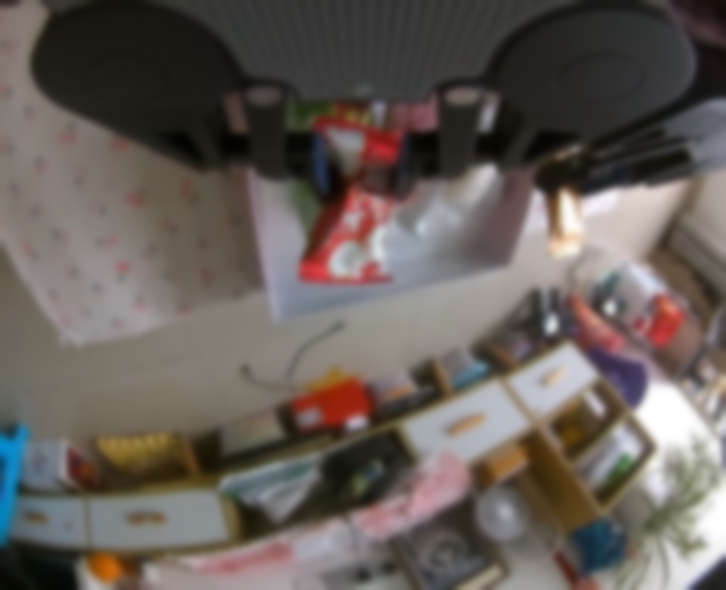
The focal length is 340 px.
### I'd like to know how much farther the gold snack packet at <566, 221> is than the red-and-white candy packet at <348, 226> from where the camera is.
2 in.

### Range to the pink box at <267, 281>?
10 in.

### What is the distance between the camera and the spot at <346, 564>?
30 in.

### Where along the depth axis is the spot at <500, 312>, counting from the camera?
45 in.

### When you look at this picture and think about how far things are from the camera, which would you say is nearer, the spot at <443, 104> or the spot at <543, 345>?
The spot at <443, 104>.

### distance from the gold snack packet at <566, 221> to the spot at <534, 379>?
40 in.

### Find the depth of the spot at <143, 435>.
32 in.

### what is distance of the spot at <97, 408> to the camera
27 in.

